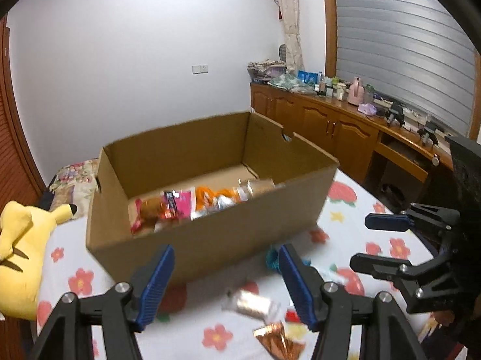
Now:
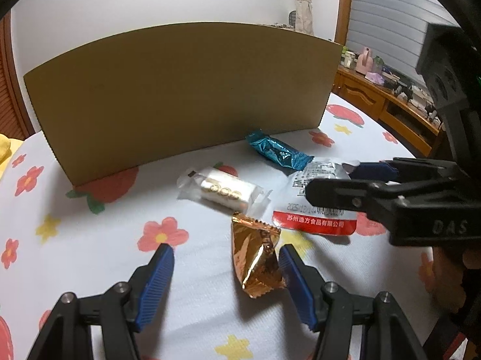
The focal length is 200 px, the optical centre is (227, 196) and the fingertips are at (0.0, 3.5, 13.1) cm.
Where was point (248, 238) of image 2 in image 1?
[272, 340]
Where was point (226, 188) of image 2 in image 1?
[253, 305]
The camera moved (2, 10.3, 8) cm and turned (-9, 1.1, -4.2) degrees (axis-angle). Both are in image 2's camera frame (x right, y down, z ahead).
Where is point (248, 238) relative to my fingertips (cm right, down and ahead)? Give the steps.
In image 1: (272, 340)
Lens distortion: too large to triangulate
Depth: about 11.6 cm
Right of the camera = (x - centre x) * depth / focal length = (248 - 227) * 11.6 / 200 = 1.2 cm
Down from the camera = (y - centre y) * depth / focal length = (238 - 196) * 11.6 / 200 = 2.4 cm
From the fingertips = (right, down, depth) - fingertips = (1.2, 2.4, 11.6) - (0.0, 3.5, 13.1) = (1.2, -1.1, -1.5) cm
Between the fingers? maybe
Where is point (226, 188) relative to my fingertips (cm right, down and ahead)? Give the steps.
In image 1: (253, 305)
Lens distortion: too large to triangulate
Depth: about 14.8 cm
Right of the camera = (x - centre x) * depth / focal length = (226 - 227) * 14.8 / 200 = -0.1 cm
Down from the camera = (y - centre y) * depth / focal length = (188 - 196) * 14.8 / 200 = -0.6 cm
From the fingertips = (right, down, depth) - fingertips = (-0.1, -0.6, 14.8) - (0.0, 3.5, 13.1) = (-0.1, -4.1, 1.7) cm
Between the fingers? no
